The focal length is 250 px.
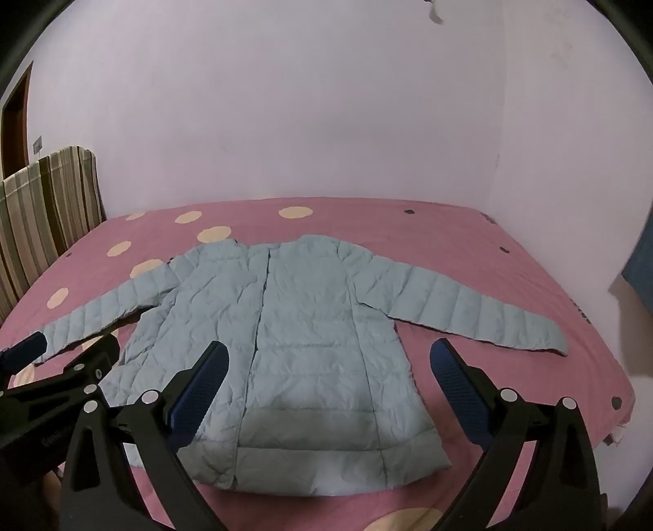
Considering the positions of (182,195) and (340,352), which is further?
(182,195)

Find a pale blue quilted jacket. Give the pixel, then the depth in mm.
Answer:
(294,339), 374 mm

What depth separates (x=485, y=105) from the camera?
73.5 cm

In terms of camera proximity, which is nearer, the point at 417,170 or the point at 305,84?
the point at 305,84

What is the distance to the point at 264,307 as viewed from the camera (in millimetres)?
431

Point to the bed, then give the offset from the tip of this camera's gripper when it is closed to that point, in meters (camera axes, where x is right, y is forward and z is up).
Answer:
(490, 253), offset (0.477, 0.522, 0.094)

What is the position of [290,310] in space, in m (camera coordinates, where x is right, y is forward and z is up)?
(-0.072, 0.428, -0.066)

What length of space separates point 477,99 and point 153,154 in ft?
4.61

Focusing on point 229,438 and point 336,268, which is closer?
point 229,438

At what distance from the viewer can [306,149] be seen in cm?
85.9

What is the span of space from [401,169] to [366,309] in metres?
0.70

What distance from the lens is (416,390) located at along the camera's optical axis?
305 millimetres

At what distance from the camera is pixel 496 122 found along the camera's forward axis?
2.522 ft

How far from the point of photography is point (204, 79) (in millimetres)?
665

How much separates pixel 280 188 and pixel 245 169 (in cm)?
16.4

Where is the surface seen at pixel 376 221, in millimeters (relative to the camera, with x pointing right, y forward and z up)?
(141, 771, 161)

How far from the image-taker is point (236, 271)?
0.52 meters

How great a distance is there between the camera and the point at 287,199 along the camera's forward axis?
36.40 inches

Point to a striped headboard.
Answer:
(49,204)

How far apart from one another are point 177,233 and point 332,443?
0.78 meters
